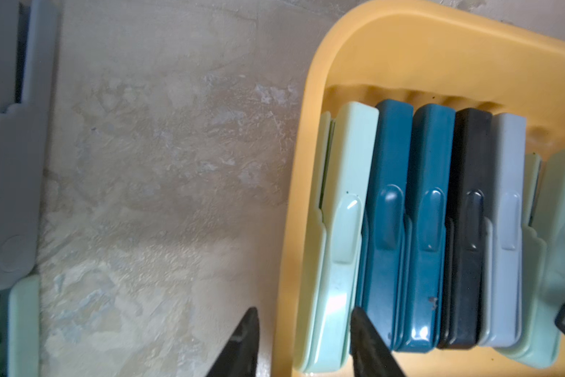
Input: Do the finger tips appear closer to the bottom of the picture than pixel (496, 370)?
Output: No.
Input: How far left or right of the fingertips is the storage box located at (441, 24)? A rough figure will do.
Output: For the storage box located at (441, 24): 58 millimetres to the right.
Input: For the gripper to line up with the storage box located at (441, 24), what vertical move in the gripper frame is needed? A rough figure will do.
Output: Jog 97 millimetres up.
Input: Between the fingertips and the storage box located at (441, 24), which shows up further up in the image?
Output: In the image, the storage box located at (441, 24) appears further up.
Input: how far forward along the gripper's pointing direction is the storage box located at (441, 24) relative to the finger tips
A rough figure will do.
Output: 64 millimetres ahead.
